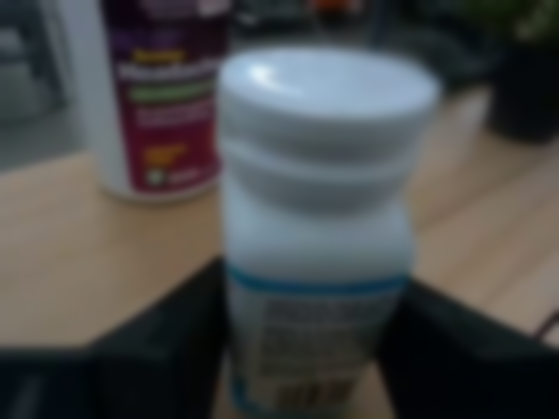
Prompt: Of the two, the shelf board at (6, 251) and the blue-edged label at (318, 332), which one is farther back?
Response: shelf board

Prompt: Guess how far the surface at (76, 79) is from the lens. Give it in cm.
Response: 14.1

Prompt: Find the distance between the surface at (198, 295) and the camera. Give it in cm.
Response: 7.8

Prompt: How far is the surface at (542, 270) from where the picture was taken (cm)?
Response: 21.8

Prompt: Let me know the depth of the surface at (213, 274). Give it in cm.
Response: 9.1

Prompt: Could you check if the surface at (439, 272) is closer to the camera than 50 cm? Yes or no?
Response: Yes.

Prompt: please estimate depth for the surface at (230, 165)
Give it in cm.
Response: 6.5

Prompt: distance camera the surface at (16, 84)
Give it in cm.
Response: 220.0

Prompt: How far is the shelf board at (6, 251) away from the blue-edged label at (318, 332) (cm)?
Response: 11.9

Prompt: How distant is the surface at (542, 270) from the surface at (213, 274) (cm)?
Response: 21.0

